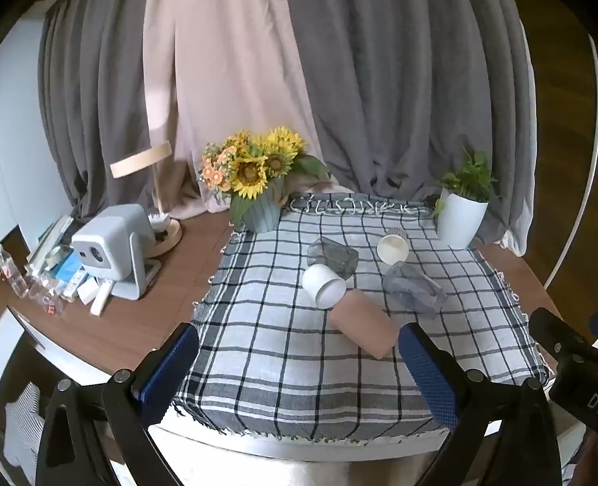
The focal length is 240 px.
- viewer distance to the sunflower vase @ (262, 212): 61.9cm
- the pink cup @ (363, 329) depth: 33.7cm
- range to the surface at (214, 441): 33.1cm
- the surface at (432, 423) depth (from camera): 25.4cm
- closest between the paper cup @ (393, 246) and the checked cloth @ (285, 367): the checked cloth
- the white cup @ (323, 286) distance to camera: 40.8cm
